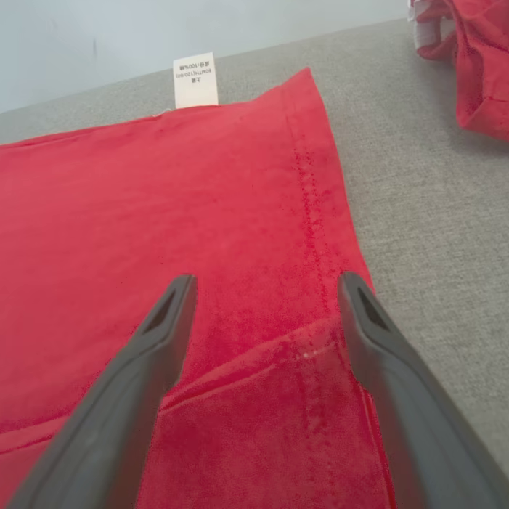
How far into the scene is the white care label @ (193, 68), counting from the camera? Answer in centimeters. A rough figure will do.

roughly 21cm

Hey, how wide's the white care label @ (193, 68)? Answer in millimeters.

roughly 26mm

